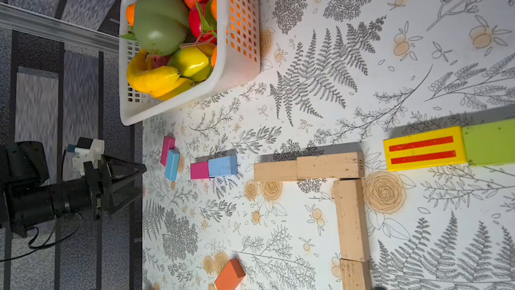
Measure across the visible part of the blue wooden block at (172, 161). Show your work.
Real span ≈ 6.4 cm
Opposite edges: (169, 180), (174, 150)
Apparent span = √((174 − 169)² + (180 − 150)²) = 30 px
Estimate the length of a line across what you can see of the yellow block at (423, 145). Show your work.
Real span ≈ 2.7 cm
Opposite edges: (422, 133), (427, 166)
Apparent span = √((427 − 422)² + (166 − 133)²) = 33 px
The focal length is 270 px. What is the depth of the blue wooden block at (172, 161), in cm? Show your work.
Depth = focal length × real span / apparent span = 270 × 6.4 / 30 = 57.6 cm
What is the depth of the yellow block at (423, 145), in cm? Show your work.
Depth = focal length × real span / apparent span = 270 × 2.7 / 33 = 22.1 cm
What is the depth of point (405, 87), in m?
0.252
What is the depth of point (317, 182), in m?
0.320
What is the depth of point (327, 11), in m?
0.316
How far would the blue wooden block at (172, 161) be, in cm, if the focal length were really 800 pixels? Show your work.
Depth = focal length × real span / apparent span = 800 × 6.4 / 30 = 170.7 cm
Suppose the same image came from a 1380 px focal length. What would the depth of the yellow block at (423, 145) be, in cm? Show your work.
Depth = focal length × real span / apparent span = 1380 × 2.7 / 33 = 112.9 cm
